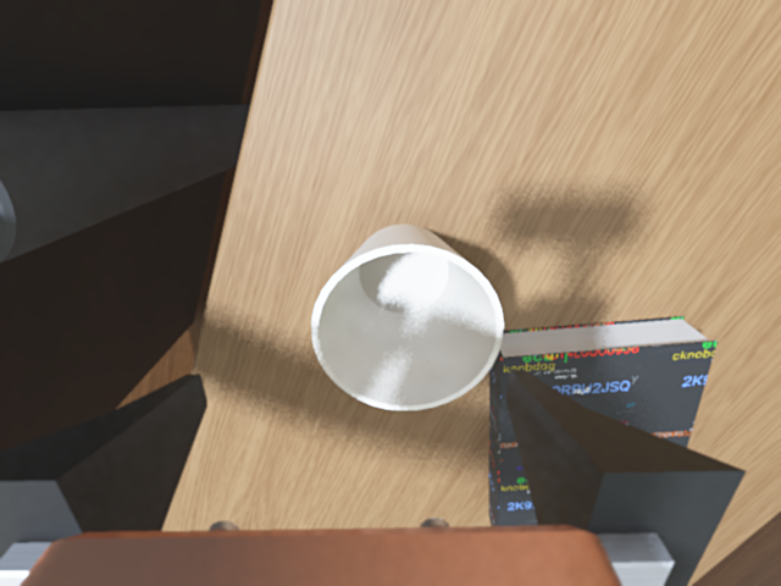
How long is a straight line from the fingertips to the cup at (406, 322)?
1. 14.9 cm
2. 3.5 cm
3. 7.3 cm
1

How long is a straight line from the fingertips to the book at (603, 379)?
1. 5.7 cm
2. 3.0 cm
3. 10.9 cm
4. 20.8 cm
4

How long is a straight line from the fingertips to the spot at (734, 519)?
1. 44.8 cm
2. 98.2 cm
1

How long is a straight line from the fingertips to the spot at (358, 369)?
1. 10.1 cm
2. 33.3 cm
3. 60.3 cm
4. 18.4 cm
1

How long is a straight line from the fingertips to the spot at (5, 51)?
1. 40.0 cm
2. 69.5 cm
3. 23.0 cm
4. 13.2 cm
1

